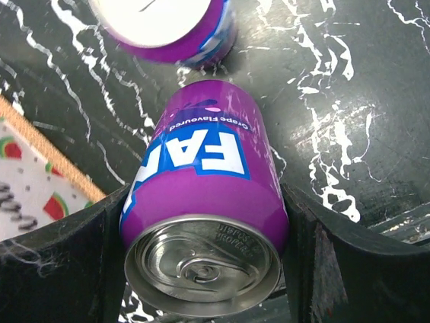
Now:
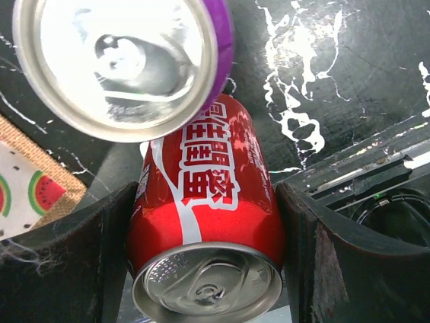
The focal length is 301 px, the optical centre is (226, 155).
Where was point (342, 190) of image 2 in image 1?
hidden
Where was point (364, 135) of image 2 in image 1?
[395, 213]
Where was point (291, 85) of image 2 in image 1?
[331, 166]
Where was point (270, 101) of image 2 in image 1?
[314, 178]
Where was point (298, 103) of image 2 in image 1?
[337, 181]
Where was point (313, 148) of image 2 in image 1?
[350, 220]
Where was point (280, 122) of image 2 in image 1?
[321, 196]
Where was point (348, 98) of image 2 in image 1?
[380, 179]
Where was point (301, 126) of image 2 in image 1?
[339, 200]
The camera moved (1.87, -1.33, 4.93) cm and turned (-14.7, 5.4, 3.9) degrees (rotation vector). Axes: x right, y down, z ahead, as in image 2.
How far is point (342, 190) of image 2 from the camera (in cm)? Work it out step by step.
In image 1: hidden, so can't triangulate
Estimated depth ≈ 25.0 cm
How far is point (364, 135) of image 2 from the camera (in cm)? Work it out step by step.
In image 1: (395, 213)
Lens distortion: small
Corrected for the turn = (395, 213) rotated by (14.7, -5.4, -3.9) degrees = (359, 124)
Disparity in y = 124 - 135 = -11 px
Pixels from centre = 124 - 155 = -31 px
Depth = (focal length · move down - pixels from centre · move ahead) / disparity = (301 · (-1.33) - (-31) · 4.93) / (-11) = (-400.33 - (-152.83)) / (-11) = -247.5 / (-11) = 22.5 cm
